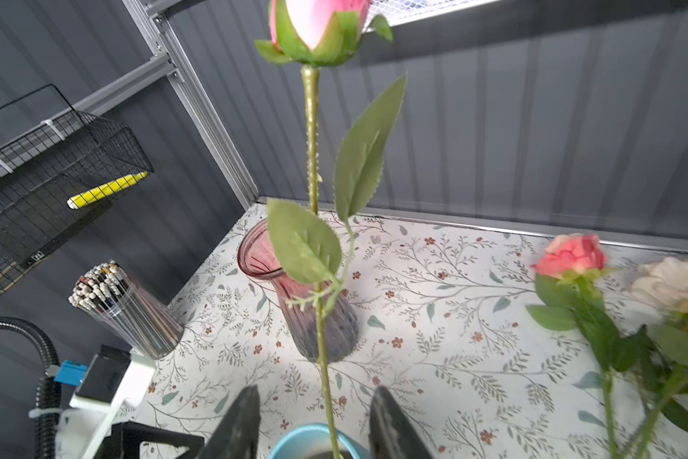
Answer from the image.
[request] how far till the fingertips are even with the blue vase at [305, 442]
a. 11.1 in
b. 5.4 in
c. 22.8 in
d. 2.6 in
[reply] d
